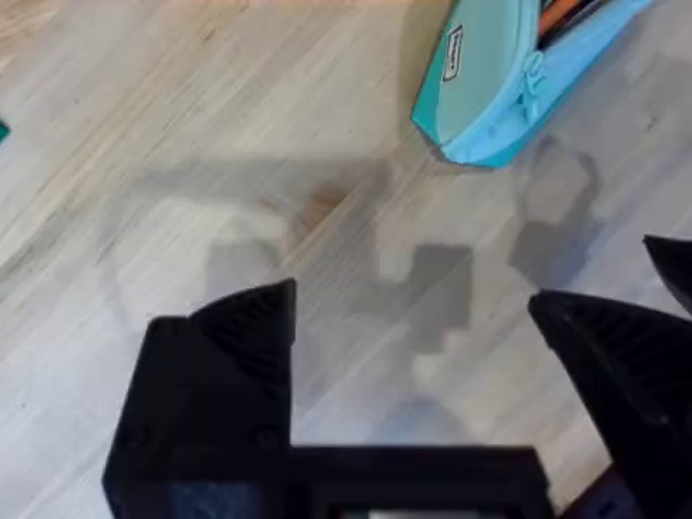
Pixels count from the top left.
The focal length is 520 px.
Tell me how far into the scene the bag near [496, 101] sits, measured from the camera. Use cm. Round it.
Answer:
31 cm
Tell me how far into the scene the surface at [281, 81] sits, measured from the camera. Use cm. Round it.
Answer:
37 cm
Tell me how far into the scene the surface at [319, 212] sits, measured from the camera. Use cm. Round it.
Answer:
38 cm
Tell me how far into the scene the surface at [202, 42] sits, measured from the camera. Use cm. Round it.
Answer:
36 cm
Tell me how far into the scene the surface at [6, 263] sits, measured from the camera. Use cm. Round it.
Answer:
35 cm
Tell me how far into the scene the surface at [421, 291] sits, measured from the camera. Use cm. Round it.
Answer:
39 cm
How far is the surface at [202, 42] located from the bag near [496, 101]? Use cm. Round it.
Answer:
20 cm
